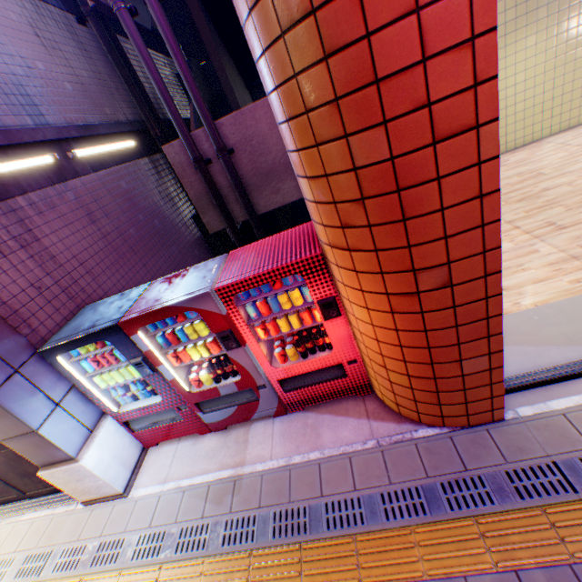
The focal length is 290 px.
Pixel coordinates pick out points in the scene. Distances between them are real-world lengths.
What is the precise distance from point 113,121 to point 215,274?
563cm

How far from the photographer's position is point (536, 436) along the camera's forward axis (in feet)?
8.76

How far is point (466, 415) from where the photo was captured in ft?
9.29

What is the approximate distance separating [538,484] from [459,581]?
1.00 metres

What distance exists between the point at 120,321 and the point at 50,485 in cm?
307

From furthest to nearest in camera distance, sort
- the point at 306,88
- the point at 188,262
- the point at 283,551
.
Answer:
the point at 188,262, the point at 283,551, the point at 306,88

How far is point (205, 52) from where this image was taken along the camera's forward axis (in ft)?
41.8

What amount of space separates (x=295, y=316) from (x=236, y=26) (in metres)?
9.58

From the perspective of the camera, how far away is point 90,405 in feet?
12.3

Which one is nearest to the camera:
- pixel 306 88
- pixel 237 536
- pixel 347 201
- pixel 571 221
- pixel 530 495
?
pixel 306 88

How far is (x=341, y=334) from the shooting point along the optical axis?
314 centimetres

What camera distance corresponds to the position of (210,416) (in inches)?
152

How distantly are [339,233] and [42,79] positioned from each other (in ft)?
19.8

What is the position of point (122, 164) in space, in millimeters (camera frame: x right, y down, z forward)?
(-3562, -2679, 6145)

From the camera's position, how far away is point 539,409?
111 inches

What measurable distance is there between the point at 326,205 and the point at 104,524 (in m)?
4.55

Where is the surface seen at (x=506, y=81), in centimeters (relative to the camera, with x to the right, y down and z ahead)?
(560, -544, 755)

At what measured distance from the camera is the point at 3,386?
2951mm

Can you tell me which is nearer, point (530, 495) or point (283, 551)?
point (530, 495)

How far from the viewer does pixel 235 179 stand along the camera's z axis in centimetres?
606

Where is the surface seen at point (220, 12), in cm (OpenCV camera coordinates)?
(-190, -751, 784)

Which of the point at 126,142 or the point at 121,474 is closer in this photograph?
the point at 121,474
